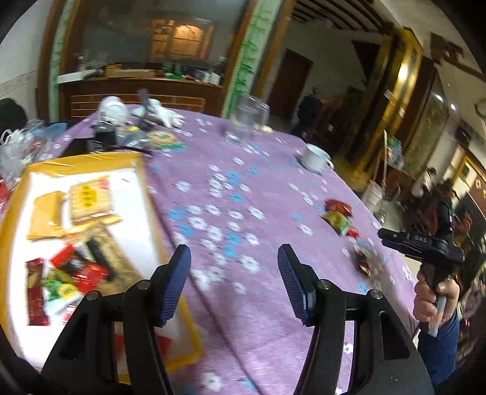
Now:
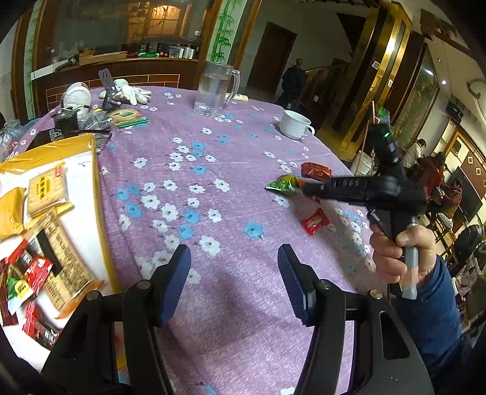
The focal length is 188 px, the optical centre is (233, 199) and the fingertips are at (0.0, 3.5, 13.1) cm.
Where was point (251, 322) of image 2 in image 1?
[285, 326]
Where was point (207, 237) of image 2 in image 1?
[248, 257]
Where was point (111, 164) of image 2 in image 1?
[157, 184]
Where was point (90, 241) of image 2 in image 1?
[142, 253]
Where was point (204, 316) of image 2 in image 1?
[250, 321]
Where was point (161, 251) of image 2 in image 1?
[214, 266]
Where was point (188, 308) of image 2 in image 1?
[238, 313]
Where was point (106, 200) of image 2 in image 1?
[155, 218]
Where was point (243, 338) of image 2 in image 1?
[278, 338]
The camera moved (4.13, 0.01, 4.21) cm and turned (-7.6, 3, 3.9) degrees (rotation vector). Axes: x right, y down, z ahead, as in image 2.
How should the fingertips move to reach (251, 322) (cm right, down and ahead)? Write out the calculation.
Same point in image 1: (285, 326)
Lens distortion: too large to triangulate
Estimated depth ≈ 15.0 cm
Right of the camera ≈ 1.7 cm
Down from the camera ≈ 11.7 cm
From the fingertips = (right, down, depth) − fingertips = (1.7, 11.7, 15.0) − (0.0, 3.5, 13.1) = (1.7, 8.2, 1.9) cm
Is that point where the fingertips would close? no
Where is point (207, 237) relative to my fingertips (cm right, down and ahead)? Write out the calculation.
Same point in image 1: (248, 257)
Lens distortion: small
With the camera's turn undone = (248, 257) rotated by (7.6, -3, -3.9) degrees = (241, 230)
Parallax in x = 241 − 207 = 34 px
Pixels from centre = 241 − 233 = 8 px
Depth = (focal length × move right − pixels from centre × move ahead) ÷ parallax = (188 × 4.13 − 8 × 4.21) ÷ 34 = (776.44 − 33.68) ÷ 34 = 742.76 ÷ 34 = 21.8 cm
Right of the camera = (x − centre x) × depth ÷ focal length = (207 − 233) × 21.8 ÷ 188 = -3.0 cm
Down from the camera = (y − centre y) × depth ÷ focal length = (237 − 199) × 21.8 ÷ 188 = 4.4 cm
From the fingertips = (right, down, depth) − fingertips = (-3.0, 4.4, 21.8) − (0.0, 3.5, 13.1) = (-3.0, 0.9, 8.7) cm
Is that point where the fingertips would close? no
